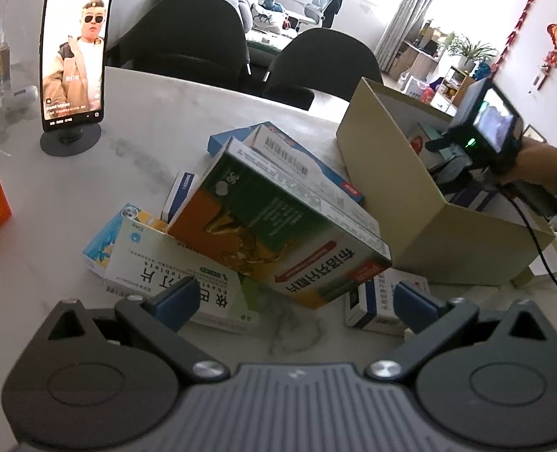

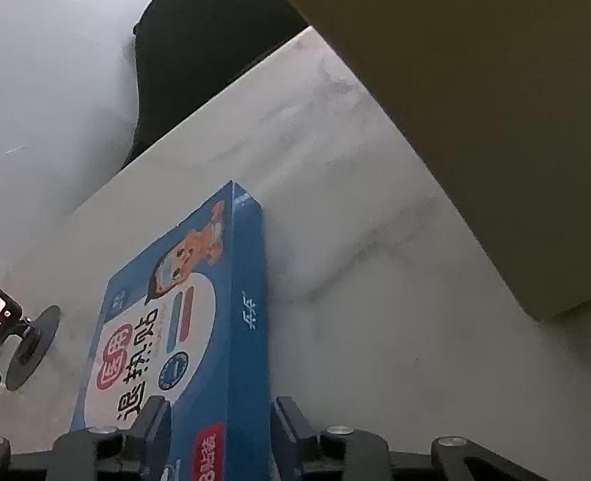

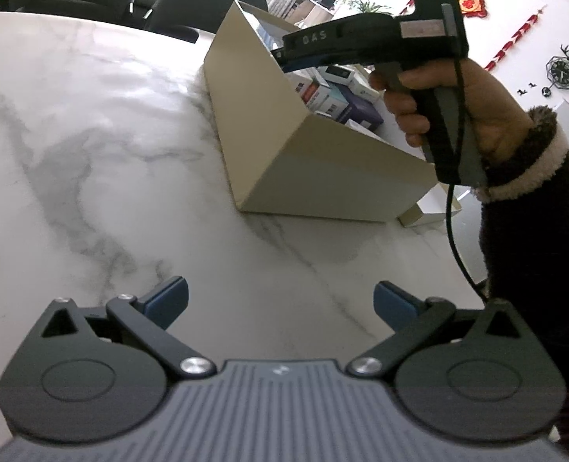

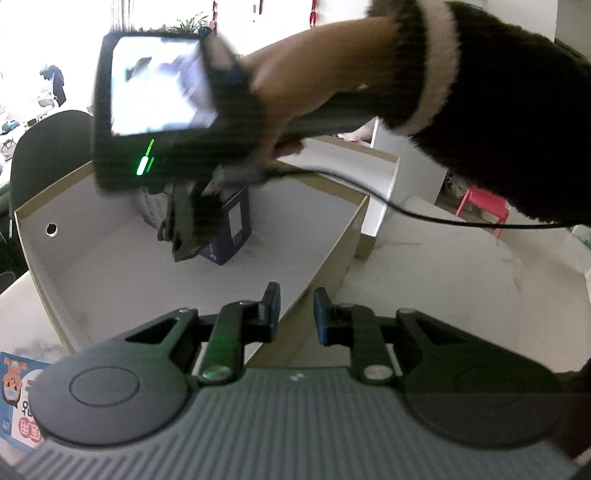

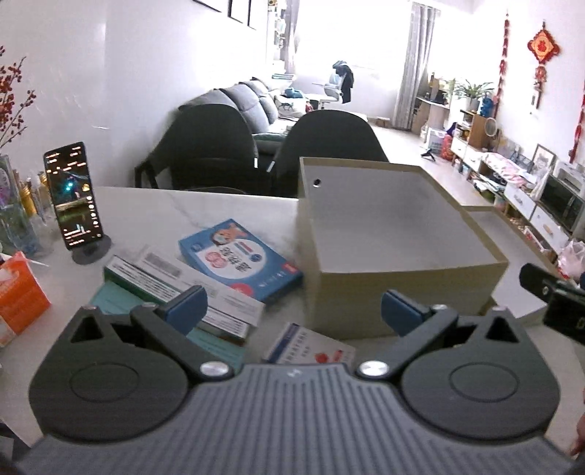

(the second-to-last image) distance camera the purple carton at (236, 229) It's 30.6cm away.
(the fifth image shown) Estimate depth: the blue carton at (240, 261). About 37.6cm.
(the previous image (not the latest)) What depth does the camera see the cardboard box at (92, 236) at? About 28.6cm.
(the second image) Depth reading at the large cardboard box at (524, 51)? Depth: 7.6cm.
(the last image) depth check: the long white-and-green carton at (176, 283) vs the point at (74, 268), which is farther The point at (74, 268), by depth.
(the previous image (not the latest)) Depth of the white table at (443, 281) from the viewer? That's 30.9cm.
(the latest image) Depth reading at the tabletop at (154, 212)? Approximately 50.6cm.
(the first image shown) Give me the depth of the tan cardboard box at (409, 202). Close to 27.1cm.
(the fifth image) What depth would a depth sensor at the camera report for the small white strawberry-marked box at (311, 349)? 26.3cm, roughly.
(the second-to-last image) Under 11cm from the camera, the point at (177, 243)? no
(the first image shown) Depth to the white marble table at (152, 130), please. The camera is 36.1cm from the white marble table at (152, 130).
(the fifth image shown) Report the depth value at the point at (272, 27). The camera is 305.3cm from the point at (272, 27).
